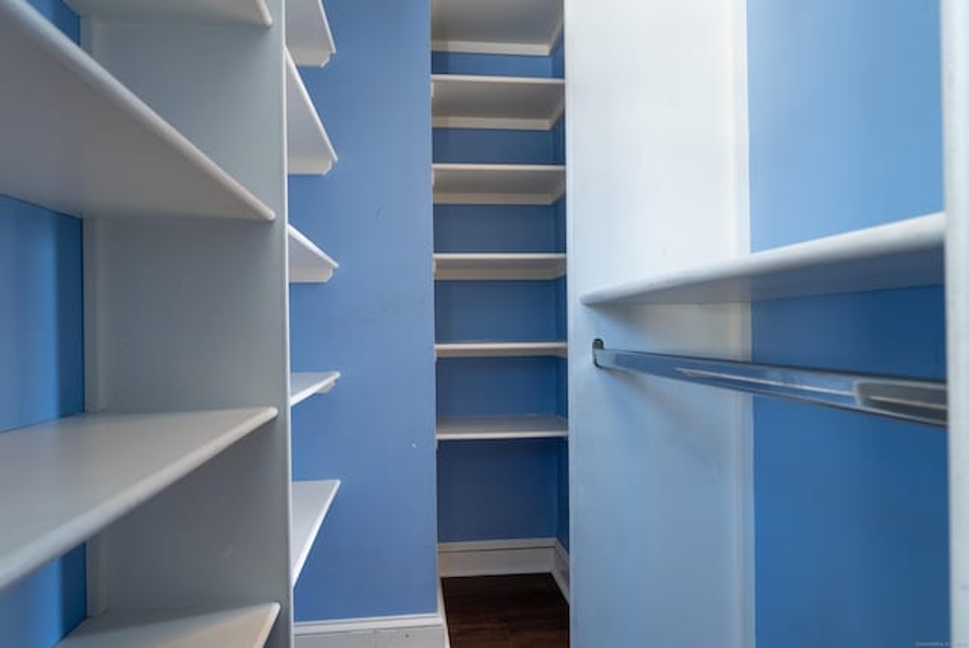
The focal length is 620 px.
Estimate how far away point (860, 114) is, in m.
0.970
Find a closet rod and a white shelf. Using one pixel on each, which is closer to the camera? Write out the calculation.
Closet rod: at (792, 382), depth ~ 80.7 cm
White shelf: at (803, 268), depth ~ 69.5 cm
Comparison: 69.5 < 80.7
Closer: white shelf
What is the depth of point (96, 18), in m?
0.899
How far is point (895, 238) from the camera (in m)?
0.569
